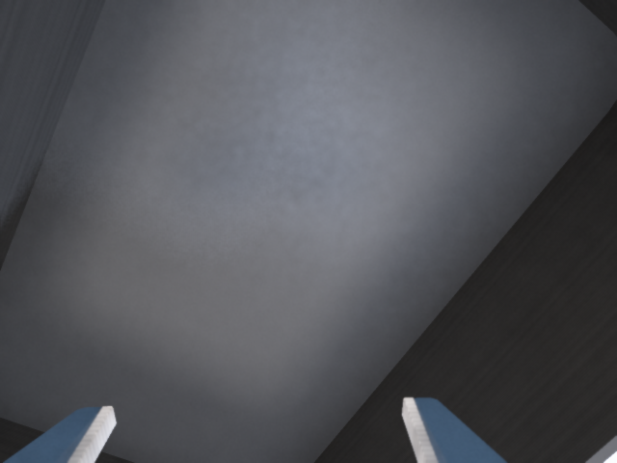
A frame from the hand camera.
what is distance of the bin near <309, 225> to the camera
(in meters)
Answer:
Its depth is about 0.165 m.
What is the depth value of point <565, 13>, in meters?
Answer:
0.141 m.
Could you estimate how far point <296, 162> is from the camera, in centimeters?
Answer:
The camera is 15.5 cm from point <296, 162>.
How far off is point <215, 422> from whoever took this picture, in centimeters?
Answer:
Roughly 20.3 cm from the viewpoint.
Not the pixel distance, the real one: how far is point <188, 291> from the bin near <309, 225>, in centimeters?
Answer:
~6.3 cm
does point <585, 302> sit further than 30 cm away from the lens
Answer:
no
